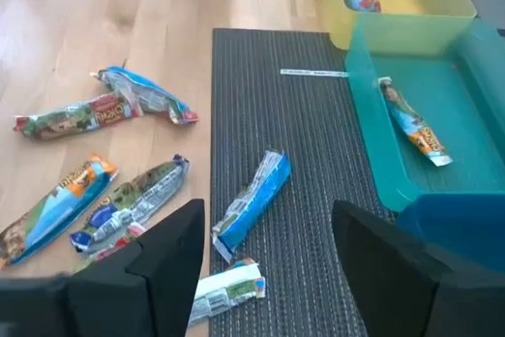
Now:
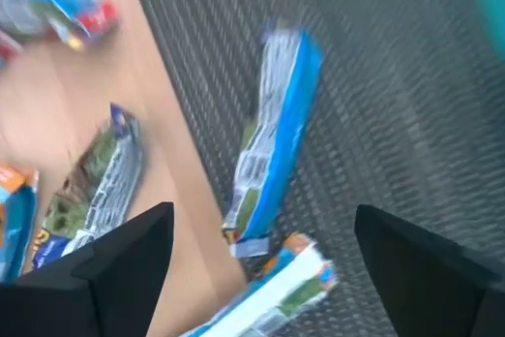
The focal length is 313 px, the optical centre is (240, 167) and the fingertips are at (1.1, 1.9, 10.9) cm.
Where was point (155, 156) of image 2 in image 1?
[185, 189]
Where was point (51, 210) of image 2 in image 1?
[118, 190]
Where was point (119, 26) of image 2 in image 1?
[196, 123]
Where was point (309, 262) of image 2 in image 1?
[251, 271]
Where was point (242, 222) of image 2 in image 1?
[224, 227]
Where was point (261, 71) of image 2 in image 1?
[259, 166]
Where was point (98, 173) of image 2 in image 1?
[155, 181]
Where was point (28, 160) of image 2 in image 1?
[115, 164]
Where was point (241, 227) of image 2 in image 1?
[223, 229]
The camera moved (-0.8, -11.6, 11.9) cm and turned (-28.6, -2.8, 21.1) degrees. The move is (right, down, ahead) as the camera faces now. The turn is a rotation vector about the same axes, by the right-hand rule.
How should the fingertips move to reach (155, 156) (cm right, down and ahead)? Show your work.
In image 1: (185, 189)
Lens distortion: small
Without the rotation = (185, 189) rotated by (28.6, 2.8, -21.1) degrees = (179, 46)
Shift in y = 46 − 156 = -110 px
Pixels from centre = 46 − 167 = -121 px
Depth = (focal length × move down − pixels from centre × move ahead) / shift = (313 × (-11.6) − (-121) × 11.9) / (-110) = (-3630.8 − (-1439.9)) / (-110) = -2190.9 / (-110) = 19.9 cm
Right of the camera = (x − centre x) × depth / focal length = (155 − 240) × 19.9 / 313 = -5.4 cm
Down from the camera = (y − centre y) × depth / focal length = (156 − 167) × 19.9 / 313 = -0.7 cm
From the fingertips = (right, down, depth) − fingertips = (-5.4, -0.7, 19.9) − (1.1, 1.9, 10.9) = (-6.5, -2.6, 9.0) cm
Is that point where the fingertips would close? no
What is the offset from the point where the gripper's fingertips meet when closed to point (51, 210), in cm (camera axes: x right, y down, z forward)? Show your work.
In image 1: (118, 190)
Lens distortion: small
Without the rotation = (118, 190) rotated by (28.6, 2.8, -21.1) degrees = (116, 74)
Shift in y = 74 − 210 = -136 px
Pixels from centre = 74 − 167 = -93 px
Depth = (focal length × move down − pixels from centre × move ahead) / shift = (313 × (-11.6) − (-93) × 11.9) / (-136) = (-3630.8 − (-1106.7)) / (-136) = -2524.1 / (-136) = 18.6 cm
Right of the camera = (x − centre x) × depth / focal length = (51 − 240) × 18.6 / 313 = -11.2 cm
Down from the camera = (y − centre y) × depth / focal length = (210 − 167) × 18.6 / 313 = 2.6 cm
From the fingertips = (right, down, depth) − fingertips = (-11.2, 2.6, 18.6) − (1.1, 1.9, 10.9) = (-12.3, 0.7, 7.7) cm
Is that point where the fingertips would close? no
